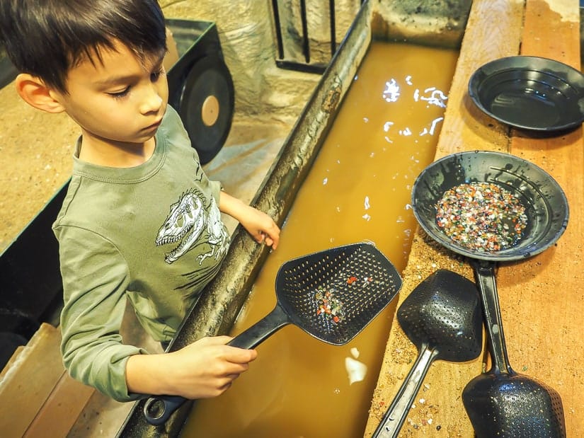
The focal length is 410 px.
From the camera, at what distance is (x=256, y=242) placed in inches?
43.6

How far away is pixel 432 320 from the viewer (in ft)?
2.64

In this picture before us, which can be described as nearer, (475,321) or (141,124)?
(141,124)

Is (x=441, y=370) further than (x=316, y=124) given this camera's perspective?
No

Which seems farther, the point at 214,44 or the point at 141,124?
the point at 214,44

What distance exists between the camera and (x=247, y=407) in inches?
38.4

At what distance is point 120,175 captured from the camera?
765 millimetres

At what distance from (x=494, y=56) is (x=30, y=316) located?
6.41ft

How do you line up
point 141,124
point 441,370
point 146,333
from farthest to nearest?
1. point 146,333
2. point 441,370
3. point 141,124

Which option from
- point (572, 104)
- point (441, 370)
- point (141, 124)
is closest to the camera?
point (141, 124)

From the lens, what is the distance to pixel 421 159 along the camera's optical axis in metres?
1.36

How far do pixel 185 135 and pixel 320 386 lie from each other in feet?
2.25

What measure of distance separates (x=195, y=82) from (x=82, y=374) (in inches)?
65.1

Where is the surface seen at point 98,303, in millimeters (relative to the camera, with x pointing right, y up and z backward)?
(-324, -142, -689)

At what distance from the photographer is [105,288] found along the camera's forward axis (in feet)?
2.31

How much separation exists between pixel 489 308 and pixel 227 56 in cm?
217

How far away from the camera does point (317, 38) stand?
250 cm

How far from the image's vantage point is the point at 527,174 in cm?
100

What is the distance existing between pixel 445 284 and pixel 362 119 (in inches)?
32.1

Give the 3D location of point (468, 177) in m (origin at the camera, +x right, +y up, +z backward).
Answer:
(0.45, 0.10, -1.05)

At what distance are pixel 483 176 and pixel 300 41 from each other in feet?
6.10

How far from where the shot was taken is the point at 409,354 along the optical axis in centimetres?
82

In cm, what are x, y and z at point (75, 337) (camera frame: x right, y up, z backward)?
(-36, -19, -68)
